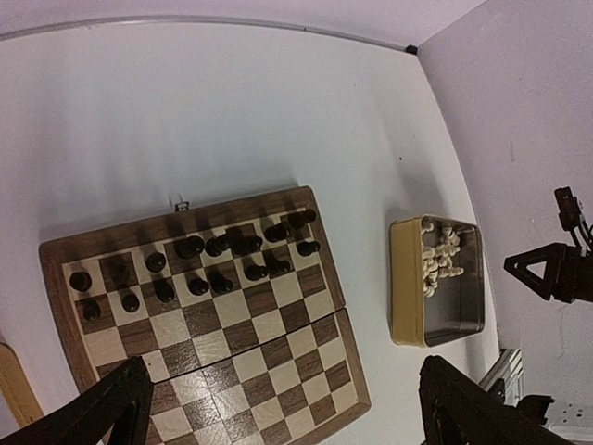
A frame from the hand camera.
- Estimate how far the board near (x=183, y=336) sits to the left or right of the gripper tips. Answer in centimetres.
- Left 9.3 centimetres.
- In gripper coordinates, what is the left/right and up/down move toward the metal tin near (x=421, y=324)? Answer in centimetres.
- Right 16.8 centimetres; down 18.9 centimetres.
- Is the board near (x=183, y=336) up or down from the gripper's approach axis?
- Down.
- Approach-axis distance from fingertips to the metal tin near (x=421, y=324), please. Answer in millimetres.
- About 208 millimetres.
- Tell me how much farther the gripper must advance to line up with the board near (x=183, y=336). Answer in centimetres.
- About 12.7 centimetres.
